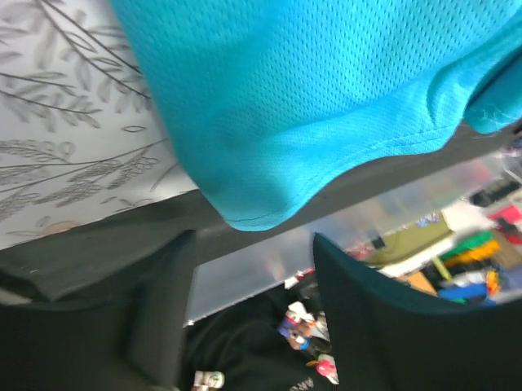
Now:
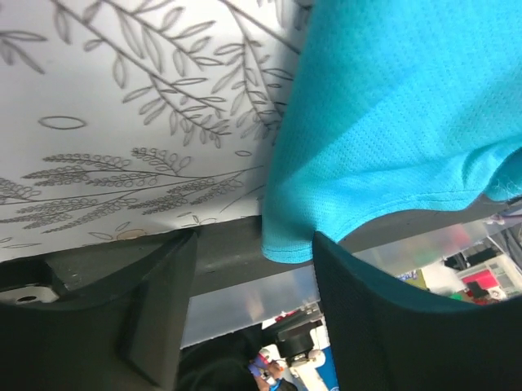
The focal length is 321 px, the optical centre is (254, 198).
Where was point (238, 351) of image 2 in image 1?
[263, 312]
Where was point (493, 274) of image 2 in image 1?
[519, 209]
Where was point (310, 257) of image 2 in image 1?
[276, 224]
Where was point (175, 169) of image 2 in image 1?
[60, 156]
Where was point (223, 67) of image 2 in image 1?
[33, 36]
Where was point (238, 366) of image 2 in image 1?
[267, 326]
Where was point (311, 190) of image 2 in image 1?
[237, 155]
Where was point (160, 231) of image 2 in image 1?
[92, 220]
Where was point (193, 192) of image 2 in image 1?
[102, 177]
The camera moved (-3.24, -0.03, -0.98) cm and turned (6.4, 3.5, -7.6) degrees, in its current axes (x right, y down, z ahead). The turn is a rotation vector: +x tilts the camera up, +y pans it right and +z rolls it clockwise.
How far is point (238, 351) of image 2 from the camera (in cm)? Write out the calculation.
Same point in image 1: (263, 312)
Lens distortion: small
Corrected for the turn = (263, 312) rotated by (-6.4, -3.5, 7.6) degrees = (225, 353)
Shift in x = 225 - 238 = -13 px
Pixels from centre = 225 - 254 = -29 px
Depth = (focal length * move right - pixels from centre * move ahead) / shift = (321 * (-3.24) - (-29) * (-0.98)) / (-13) = (-1040.04 - 28.42) / (-13) = -1068.46 / (-13) = 82.2 cm
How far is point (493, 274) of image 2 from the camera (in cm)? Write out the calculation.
Same point in image 1: (519, 209)
Lens distortion: small
Corrected for the turn = (519, 209) rotated by (-6.4, -3.5, 7.6) degrees = (485, 277)
Shift in x = 485 - 493 = -8 px, too small to triangulate
Depth by eye: about 96.4 cm
